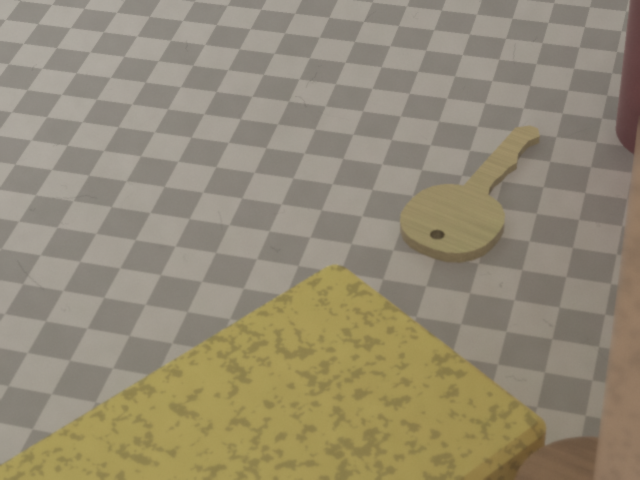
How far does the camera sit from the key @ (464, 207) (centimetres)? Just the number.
40.3
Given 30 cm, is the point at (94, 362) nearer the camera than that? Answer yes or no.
no
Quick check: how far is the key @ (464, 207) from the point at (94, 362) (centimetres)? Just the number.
10.8
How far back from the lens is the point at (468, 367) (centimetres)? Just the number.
32.1
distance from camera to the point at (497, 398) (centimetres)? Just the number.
31.4
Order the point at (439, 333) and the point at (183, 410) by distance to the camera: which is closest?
point at (183, 410)
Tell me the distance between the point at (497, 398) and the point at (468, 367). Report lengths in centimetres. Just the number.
1.1
